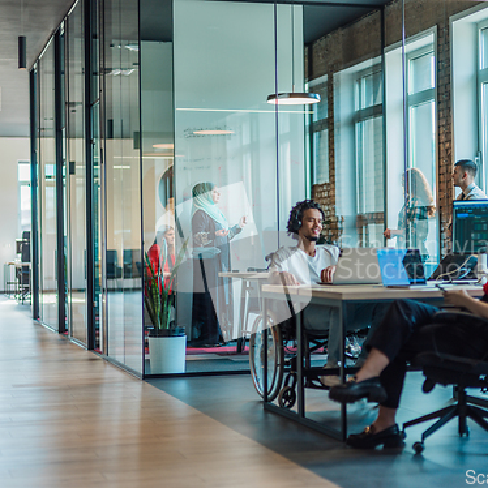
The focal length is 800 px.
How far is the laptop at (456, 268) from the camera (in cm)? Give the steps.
Opposite edges: (430, 276), (475, 277)
Real span ~ 28.7 cm
Apparent span = sqrt((475 - 430)**2 + (277 - 276)**2) = 45 px
Distance = focal length * real span / apparent span = 800 * 28.7 / 45 = 510.2 cm
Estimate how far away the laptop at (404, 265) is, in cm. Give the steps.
Opposite edges: (379, 267), (423, 267)
Real span ~ 22.9 cm
Apparent span = 423 - 379 = 44 px
Distance = focal length * real span / apparent span = 800 * 22.9 / 44 = 416.4 cm
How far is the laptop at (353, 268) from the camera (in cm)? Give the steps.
Opposite edges: (332, 277), (381, 277)
Real span ~ 26.1 cm
Apparent span = 381 - 332 = 49 px
Distance = focal length * real span / apparent span = 800 * 26.1 / 49 = 426.1 cm
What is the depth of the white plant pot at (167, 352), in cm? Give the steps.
Opposite edges: (167, 336), (167, 374)
Real span ~ 29.3 cm
Apparent span = 374 - 336 = 38 px
Distance = focal length * real span / apparent span = 800 * 29.3 / 38 = 616.8 cm
